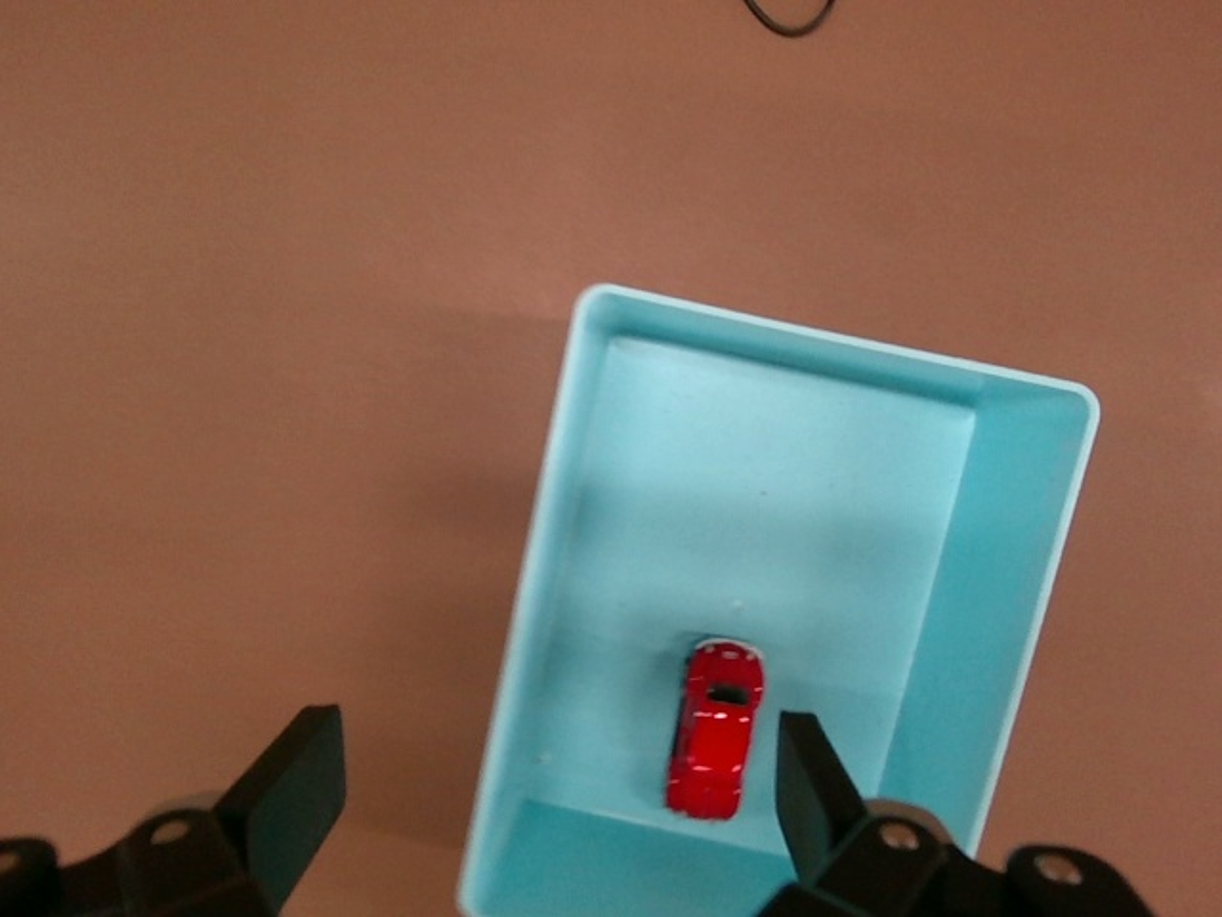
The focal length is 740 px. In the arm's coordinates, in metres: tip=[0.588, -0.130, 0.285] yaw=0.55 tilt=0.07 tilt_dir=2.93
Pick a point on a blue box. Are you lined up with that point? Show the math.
Blue box: pixel (846, 505)
Spot straight below the gripper: (615, 529)
Offset right in the picture ≈ 0.136 m
Offset up in the picture ≈ 0.013 m
Picture right, in the arm's axes = (cos(yaw), sin(yaw)) = (cos(0.55), sin(0.55)) = (0.853, 0.523)
Picture up, in the arm's axes = (-sin(yaw), cos(yaw)) = (-0.523, 0.853)
Move = offset right × picture right + offset up × picture up = 0.136 × (0.853, 0.523) + 0.013 × (-0.523, 0.853) = (0.109, 0.082) m
New position = tip + move = (0.588, -0.130) + (0.109, 0.082) = (0.697, -0.048) m
Length of the move = √(0.109² + 0.082²) = 0.136 m
Lined up (within 0.02 m)? 0.136 ≥ 0.02, so no
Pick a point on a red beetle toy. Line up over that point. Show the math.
Red beetle toy: pixel (722, 692)
Spot straight below the gripper: (615, 529)
Offset right in the picture ≈ 0.059 m
Offset up in the picture ≈ -0.083 m
Picture right, in the arm's axes = (cos(yaw), sin(yaw)) = (cos(0.55), sin(0.55)) = (0.853, 0.523)
Picture up, in the arm's axes = (-sin(yaw), cos(yaw)) = (-0.523, 0.853)
Move = offset right × picture right + offset up × picture up = 0.059 × (0.853, 0.523) + (-0.083) × (-0.523, 0.853) = (0.094, -0.040) m
New position = tip + move = (0.588, -0.130) + (0.094, -0.040) = (0.682, -0.170) m
Length of the move = √(0.094² + (-0.040)²) = 0.102 m
Lined up before moving (within 0.02 m)? 0.102 ≥ 0.02, so no
